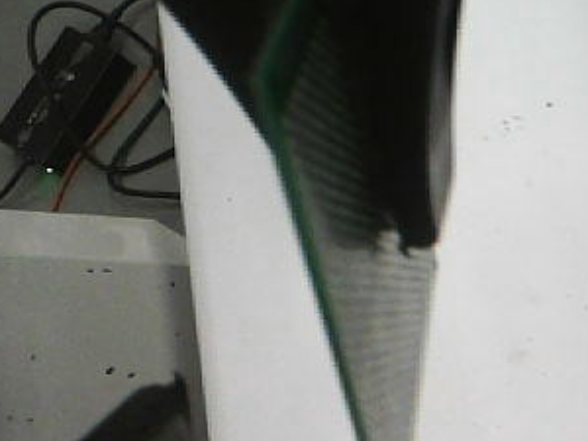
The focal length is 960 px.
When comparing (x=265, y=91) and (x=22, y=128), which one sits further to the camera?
(x=22, y=128)

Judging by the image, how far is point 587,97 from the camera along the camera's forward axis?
0.325 meters

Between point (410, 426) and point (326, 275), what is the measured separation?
0.049m

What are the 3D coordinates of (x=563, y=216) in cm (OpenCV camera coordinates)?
(9.0, -0.1, 31.7)

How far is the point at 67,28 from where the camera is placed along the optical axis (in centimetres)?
128.8

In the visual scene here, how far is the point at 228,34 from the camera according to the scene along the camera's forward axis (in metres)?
0.115

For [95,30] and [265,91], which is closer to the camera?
[265,91]

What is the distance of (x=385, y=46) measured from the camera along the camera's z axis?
0.112 meters

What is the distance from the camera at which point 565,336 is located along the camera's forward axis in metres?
0.307

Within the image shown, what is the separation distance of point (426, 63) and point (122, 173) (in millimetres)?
1156

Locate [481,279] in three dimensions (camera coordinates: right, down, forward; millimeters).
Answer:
(63, 20, 321)

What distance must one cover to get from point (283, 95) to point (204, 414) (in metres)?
0.262

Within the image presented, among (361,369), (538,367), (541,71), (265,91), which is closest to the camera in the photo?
(265,91)

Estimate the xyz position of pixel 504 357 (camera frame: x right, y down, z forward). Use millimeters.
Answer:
(69, 45, 311)

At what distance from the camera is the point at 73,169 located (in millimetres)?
1267

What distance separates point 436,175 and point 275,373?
21.7cm

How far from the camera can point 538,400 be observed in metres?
0.304

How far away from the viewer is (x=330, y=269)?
0.109 metres

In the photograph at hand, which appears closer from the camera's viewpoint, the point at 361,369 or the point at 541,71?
the point at 361,369

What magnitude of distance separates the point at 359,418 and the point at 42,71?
1.220 m

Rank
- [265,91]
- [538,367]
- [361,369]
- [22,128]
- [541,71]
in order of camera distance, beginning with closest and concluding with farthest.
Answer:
[265,91]
[361,369]
[538,367]
[541,71]
[22,128]

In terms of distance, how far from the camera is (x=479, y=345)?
315 mm

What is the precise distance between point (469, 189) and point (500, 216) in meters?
0.015
